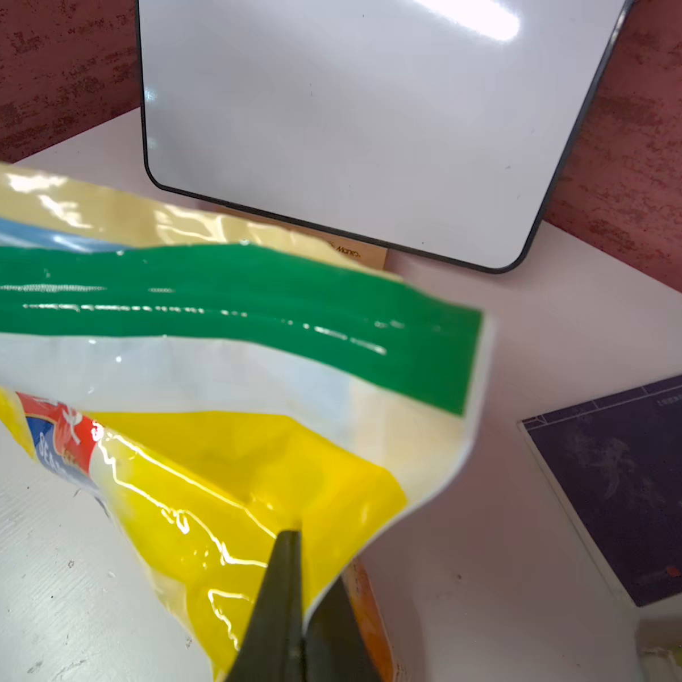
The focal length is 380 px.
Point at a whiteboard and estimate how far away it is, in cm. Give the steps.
Pixel: (381, 121)
Endpoints: (144, 135), (574, 135)
Apparent span = 574 - 144 = 430 px
Real span: about 41.5 cm
Distance = focal length * real span / apparent span = 380 * 41.5 / 430 = 36.7 cm
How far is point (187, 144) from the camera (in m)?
0.419
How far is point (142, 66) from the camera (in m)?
0.401
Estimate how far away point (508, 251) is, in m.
0.351
